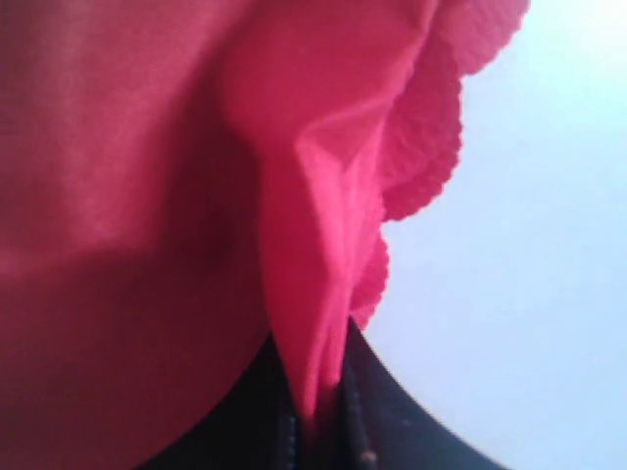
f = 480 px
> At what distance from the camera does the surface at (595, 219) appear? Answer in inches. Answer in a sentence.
The surface at (595, 219) has a depth from the camera of 6.5 in.
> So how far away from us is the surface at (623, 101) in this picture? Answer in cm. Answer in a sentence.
The surface at (623, 101) is at a depth of 15.1 cm.
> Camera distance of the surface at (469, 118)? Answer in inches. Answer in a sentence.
The range from the camera to the surface at (469, 118) is 5.5 in.
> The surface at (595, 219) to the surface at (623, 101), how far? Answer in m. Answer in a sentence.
The estimated distance from the surface at (623, 101) to the surface at (595, 219) is 0.040 m.
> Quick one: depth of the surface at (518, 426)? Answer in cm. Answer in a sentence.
The camera is separated from the surface at (518, 426) by 19.3 cm.
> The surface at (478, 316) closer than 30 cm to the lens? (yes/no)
yes
